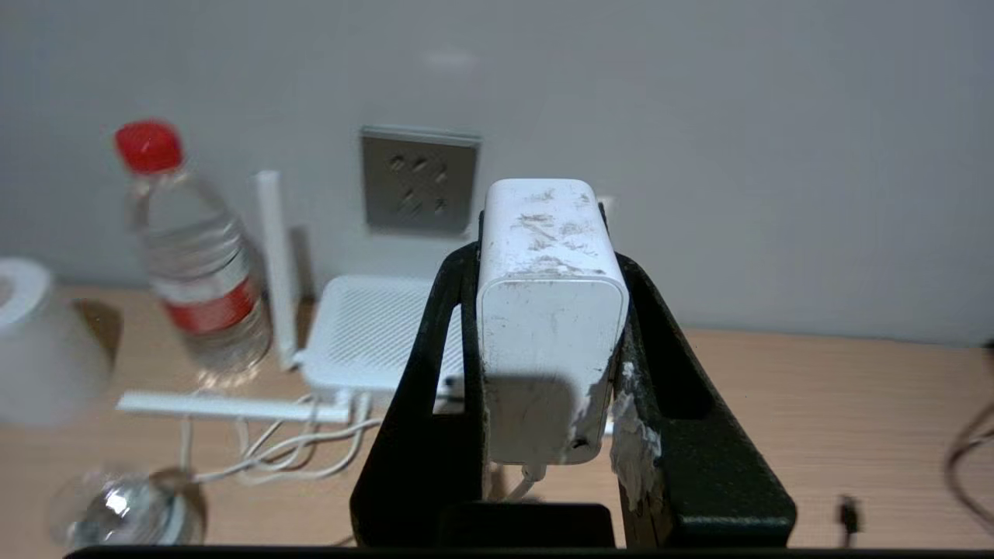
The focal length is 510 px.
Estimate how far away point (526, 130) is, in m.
0.40
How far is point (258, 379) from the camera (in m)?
0.43
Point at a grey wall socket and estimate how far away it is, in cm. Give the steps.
Position in the image: (417, 180)
Opposite edges: (362, 178), (474, 188)
Apparent span = sqrt((474 - 362)^2 + (188 - 178)^2) = 112 px
Real span: about 8.9 cm
Distance from the camera = focal length * real span / apparent span = 510 * 8.9 / 112 = 40.5 cm
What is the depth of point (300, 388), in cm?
43.1
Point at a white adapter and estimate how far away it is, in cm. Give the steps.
Position in the image: (547, 310)
Opposite edges: (477, 322), (626, 322)
Apparent span = 626 - 477 = 149 px
Real span: about 2.9 cm
Distance from the camera = focal length * real span / apparent span = 510 * 2.9 / 149 = 9.9 cm
